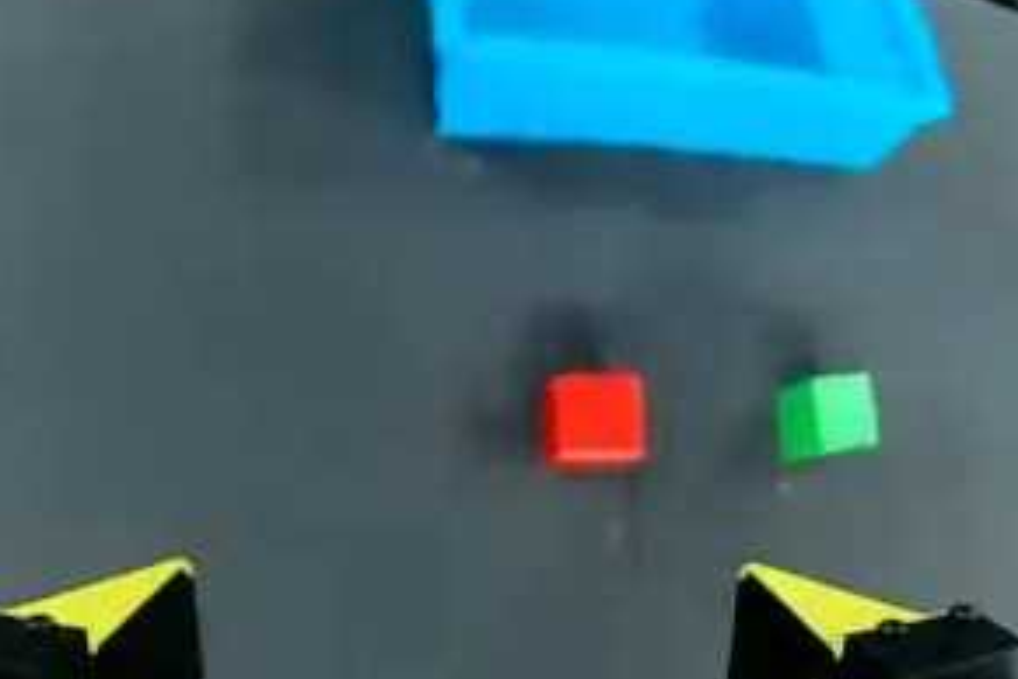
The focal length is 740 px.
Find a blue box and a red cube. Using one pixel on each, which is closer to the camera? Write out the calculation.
Blue box: pixel (676, 26), depth ~ 34.5 cm
Red cube: pixel (592, 418), depth ~ 25.2 cm
Depths: 25.2 < 34.5
Answer: red cube
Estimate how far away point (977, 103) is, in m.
0.371
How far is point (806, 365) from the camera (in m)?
0.300
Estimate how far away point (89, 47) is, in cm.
29.8
